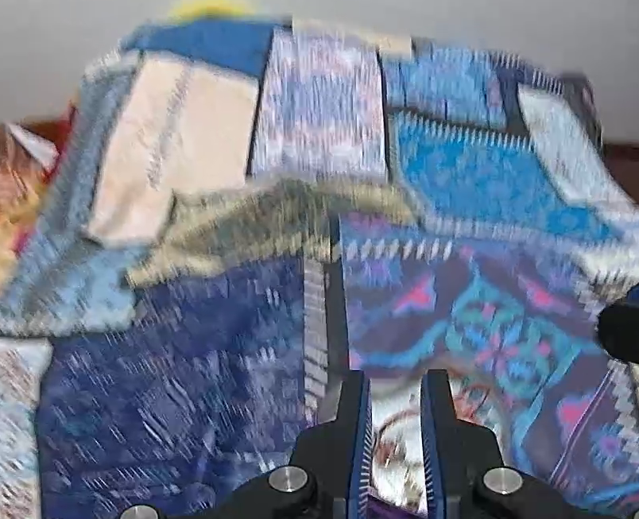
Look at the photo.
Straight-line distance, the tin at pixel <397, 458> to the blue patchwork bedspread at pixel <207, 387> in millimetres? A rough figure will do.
~105 mm.

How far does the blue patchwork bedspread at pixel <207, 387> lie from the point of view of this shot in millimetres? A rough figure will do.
~248 mm.

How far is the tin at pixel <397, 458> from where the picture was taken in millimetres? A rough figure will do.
~211 mm.

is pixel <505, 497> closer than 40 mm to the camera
No.

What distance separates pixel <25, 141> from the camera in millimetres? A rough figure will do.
~750 mm.

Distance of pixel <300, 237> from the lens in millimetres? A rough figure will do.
~342 mm.

